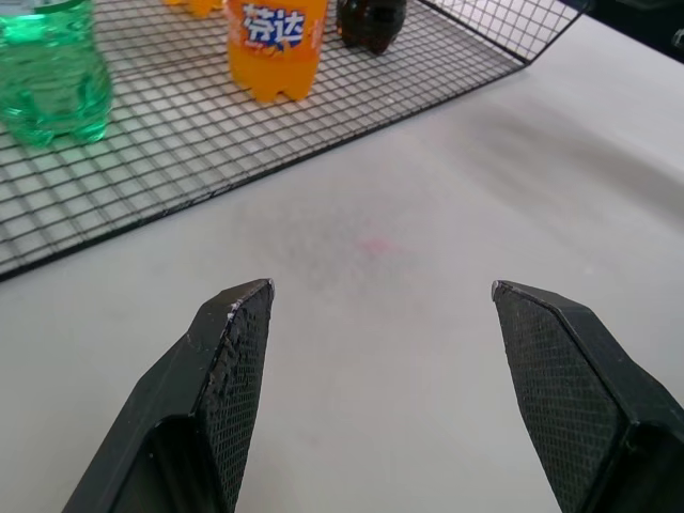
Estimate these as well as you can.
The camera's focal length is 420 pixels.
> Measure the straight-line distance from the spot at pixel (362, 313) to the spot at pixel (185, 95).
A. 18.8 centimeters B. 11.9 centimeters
A
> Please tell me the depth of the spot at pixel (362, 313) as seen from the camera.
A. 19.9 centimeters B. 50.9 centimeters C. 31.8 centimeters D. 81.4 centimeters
A
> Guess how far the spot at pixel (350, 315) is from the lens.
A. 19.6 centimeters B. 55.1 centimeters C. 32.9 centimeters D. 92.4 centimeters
A
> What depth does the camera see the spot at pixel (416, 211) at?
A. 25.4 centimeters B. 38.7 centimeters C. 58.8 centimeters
A
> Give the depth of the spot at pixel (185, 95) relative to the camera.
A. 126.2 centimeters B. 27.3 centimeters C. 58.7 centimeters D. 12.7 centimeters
B
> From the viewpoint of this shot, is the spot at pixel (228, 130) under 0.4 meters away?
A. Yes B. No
A
